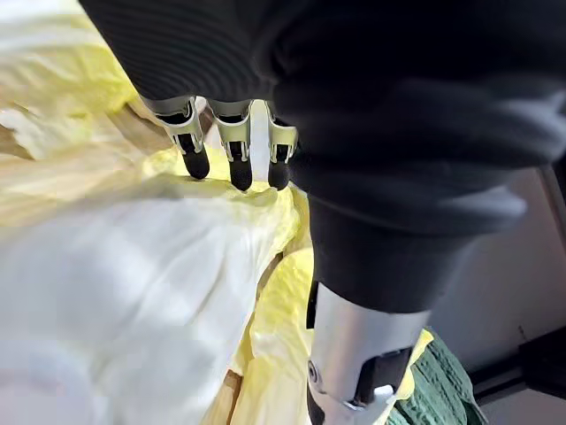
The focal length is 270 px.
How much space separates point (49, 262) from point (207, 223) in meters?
0.069

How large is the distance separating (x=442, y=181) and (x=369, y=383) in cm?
5.6

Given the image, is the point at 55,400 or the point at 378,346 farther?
the point at 55,400

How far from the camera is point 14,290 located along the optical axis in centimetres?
10.8

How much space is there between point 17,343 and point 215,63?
0.439 feet

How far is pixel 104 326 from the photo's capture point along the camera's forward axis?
11.6 centimetres

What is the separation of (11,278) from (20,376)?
0.127 feet

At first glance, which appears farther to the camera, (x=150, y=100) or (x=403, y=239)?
(x=150, y=100)

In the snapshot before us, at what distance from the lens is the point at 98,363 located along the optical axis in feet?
0.379

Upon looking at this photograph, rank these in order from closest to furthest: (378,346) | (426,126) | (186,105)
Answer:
(426,126) → (378,346) → (186,105)

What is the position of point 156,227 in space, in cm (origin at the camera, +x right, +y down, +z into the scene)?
(-7.2, 0.4, 14.5)

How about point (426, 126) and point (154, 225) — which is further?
point (154, 225)

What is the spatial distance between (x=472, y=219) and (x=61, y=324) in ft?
0.491

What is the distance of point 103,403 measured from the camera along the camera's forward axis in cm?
11.9

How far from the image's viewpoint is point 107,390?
0.392ft

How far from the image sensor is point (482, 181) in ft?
0.167

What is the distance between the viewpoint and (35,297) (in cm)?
11.1

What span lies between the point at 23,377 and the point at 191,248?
0.081m

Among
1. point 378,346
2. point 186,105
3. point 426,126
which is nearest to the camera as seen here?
point 426,126

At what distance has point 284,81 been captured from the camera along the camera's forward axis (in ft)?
0.183

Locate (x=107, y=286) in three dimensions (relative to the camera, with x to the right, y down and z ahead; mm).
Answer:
(-80, 29, 117)

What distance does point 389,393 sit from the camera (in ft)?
0.247

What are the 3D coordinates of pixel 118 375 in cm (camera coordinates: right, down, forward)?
(-7.7, 7.0, 12.0)
